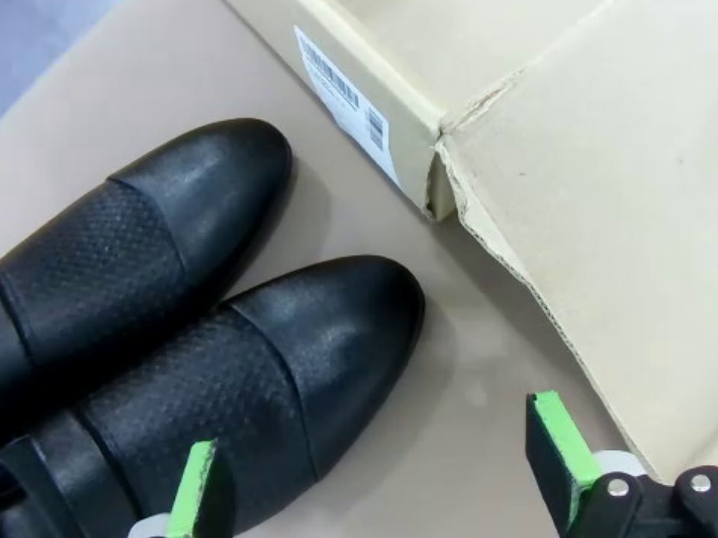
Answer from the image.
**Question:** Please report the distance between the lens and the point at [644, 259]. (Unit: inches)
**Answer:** Looks like 6.6 inches.

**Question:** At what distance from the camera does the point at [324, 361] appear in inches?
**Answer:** That's 8.5 inches.

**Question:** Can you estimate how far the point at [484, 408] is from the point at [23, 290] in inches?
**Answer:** I get 8.2 inches.

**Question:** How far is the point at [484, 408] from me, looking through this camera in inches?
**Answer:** Approximately 9.6 inches.

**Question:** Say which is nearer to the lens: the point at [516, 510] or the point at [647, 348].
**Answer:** Looks like the point at [647, 348].

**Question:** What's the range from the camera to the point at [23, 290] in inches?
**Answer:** The camera is 7.8 inches from the point at [23, 290].

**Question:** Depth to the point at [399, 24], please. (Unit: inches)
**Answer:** That's 10.6 inches.

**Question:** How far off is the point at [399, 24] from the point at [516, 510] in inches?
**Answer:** About 9.8 inches apart.

